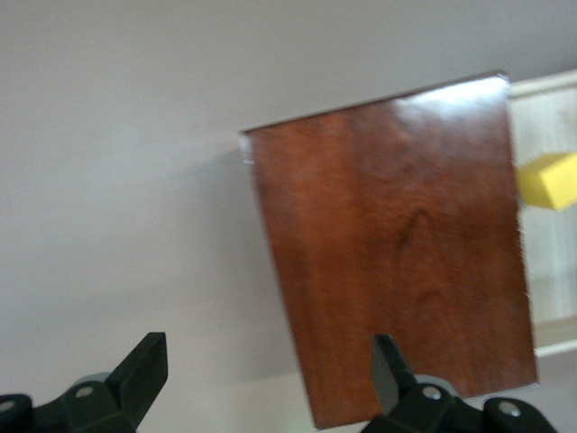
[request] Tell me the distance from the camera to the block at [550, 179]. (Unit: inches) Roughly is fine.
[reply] Roughly 16 inches
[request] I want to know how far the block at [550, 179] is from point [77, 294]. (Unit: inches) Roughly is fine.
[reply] Roughly 28 inches
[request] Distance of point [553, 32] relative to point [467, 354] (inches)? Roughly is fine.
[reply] Roughly 19 inches
